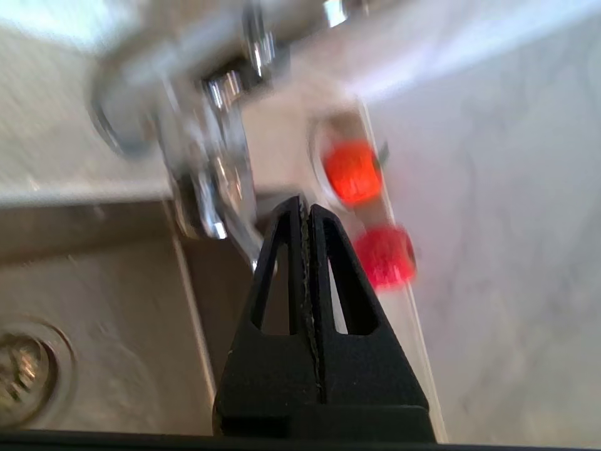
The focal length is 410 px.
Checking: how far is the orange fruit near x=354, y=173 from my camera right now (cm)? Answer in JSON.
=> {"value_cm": 47.8}
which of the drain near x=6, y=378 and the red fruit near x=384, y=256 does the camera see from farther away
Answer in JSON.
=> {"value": "red fruit"}
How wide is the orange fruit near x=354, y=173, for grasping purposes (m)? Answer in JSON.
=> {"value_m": 0.060}
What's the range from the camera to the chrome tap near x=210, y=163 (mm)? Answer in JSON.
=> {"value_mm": 221}
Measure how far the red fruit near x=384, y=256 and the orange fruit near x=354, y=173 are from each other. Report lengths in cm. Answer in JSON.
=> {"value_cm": 10.2}
